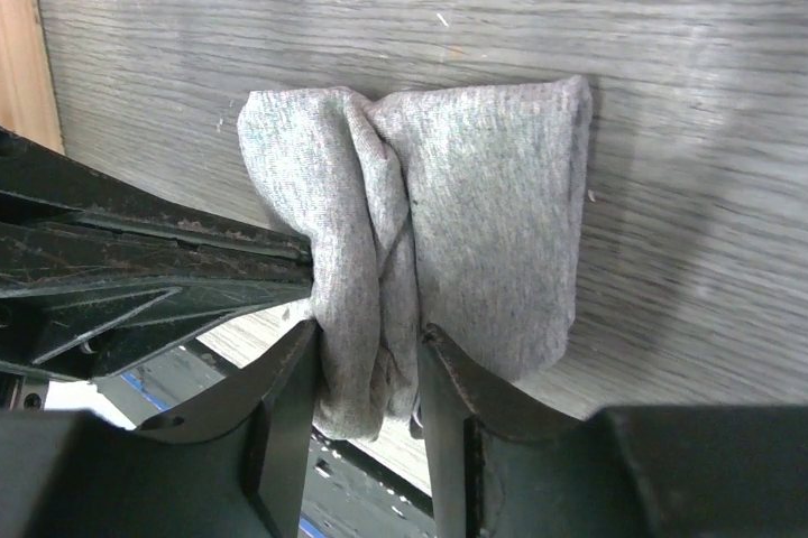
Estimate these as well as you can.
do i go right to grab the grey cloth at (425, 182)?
yes
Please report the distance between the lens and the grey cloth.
0.125 m
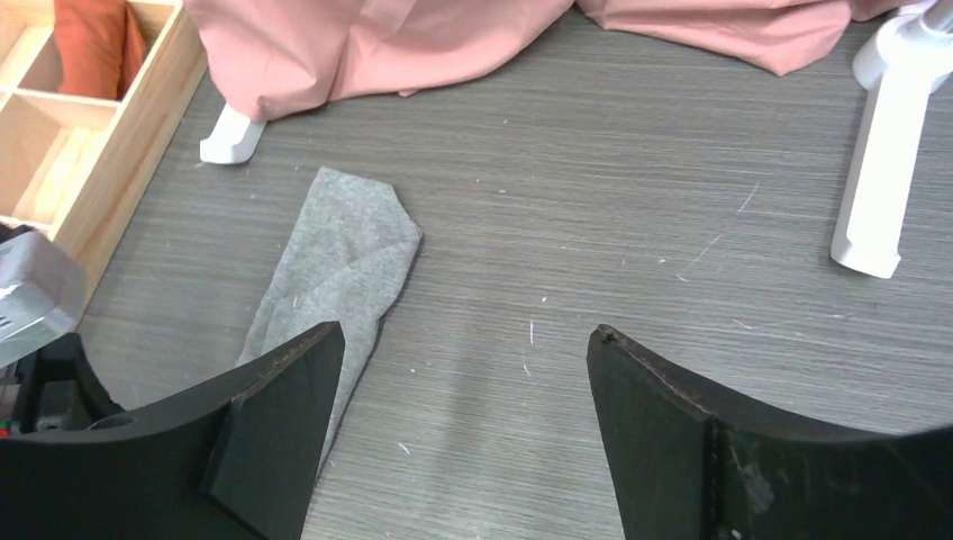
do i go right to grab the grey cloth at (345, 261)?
no
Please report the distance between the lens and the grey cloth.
0.362 m
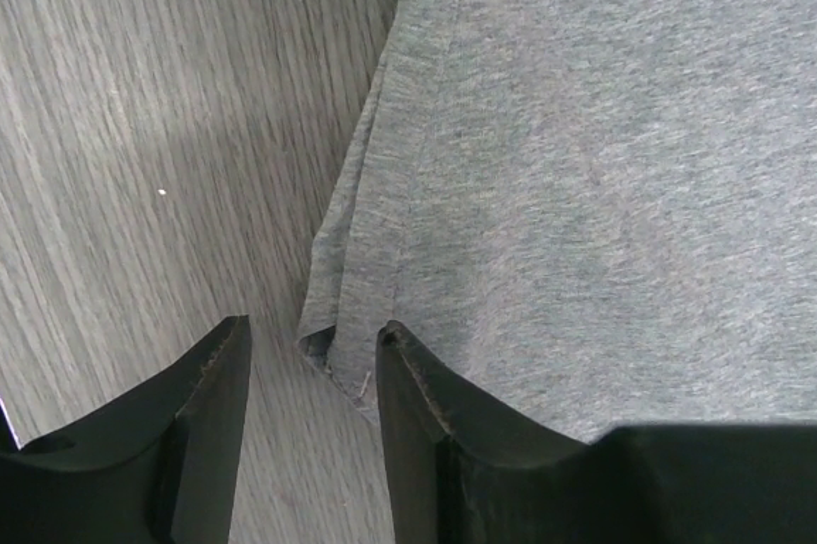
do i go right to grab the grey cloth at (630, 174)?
yes
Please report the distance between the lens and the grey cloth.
0.164 m
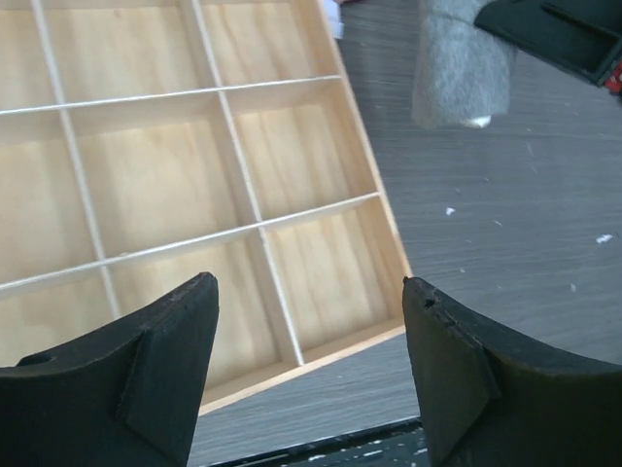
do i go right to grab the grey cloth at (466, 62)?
yes
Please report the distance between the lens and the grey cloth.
0.259 m
